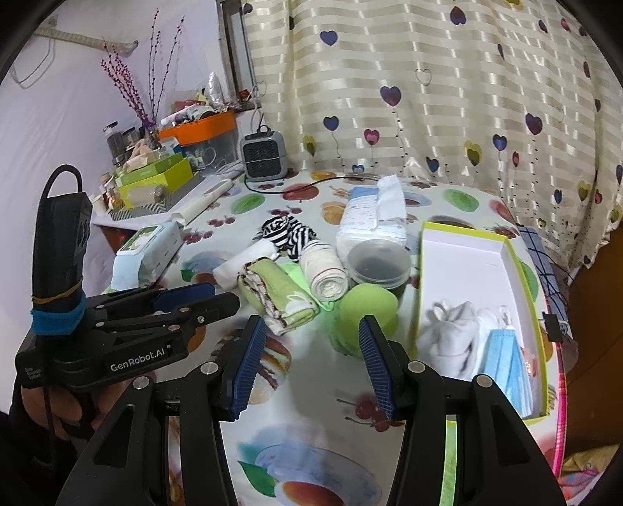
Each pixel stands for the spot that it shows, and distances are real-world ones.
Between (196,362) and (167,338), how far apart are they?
0.16 m

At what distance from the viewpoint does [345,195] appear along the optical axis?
497 millimetres

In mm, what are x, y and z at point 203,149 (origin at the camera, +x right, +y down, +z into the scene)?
(-380, -401, 732)

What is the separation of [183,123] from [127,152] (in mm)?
454

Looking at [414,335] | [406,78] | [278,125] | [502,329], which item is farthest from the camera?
[278,125]

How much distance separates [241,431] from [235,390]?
16.2 cm

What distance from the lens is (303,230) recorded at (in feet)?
1.10

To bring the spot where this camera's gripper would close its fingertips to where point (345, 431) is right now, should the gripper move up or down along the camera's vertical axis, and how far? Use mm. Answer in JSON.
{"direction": "down", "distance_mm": 112}

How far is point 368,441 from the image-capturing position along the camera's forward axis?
0.16 m

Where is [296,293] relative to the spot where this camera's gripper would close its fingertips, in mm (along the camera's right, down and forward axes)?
(-16, -1, 136)

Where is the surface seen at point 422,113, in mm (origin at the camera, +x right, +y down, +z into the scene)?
(307, -405, 511)

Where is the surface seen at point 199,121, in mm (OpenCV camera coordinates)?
(-360, -456, 626)

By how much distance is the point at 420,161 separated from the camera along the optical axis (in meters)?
0.62

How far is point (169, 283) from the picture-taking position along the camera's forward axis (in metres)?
0.34

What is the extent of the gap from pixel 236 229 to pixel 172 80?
87.1 cm

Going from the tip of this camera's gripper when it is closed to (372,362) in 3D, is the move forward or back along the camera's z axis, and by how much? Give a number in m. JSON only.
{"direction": "back", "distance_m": 0.038}

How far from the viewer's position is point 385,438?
6.22 inches

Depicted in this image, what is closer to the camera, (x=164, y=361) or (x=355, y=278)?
(x=164, y=361)

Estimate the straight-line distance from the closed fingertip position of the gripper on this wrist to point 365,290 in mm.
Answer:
98

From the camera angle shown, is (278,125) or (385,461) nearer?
(385,461)

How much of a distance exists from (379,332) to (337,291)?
166 mm

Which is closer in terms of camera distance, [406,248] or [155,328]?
[155,328]

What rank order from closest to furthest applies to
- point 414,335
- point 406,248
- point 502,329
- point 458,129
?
point 502,329, point 414,335, point 406,248, point 458,129

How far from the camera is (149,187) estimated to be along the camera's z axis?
566 mm

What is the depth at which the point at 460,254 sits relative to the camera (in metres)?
0.31

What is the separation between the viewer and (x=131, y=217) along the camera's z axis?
0.62 m

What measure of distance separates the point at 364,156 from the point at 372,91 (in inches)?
8.04
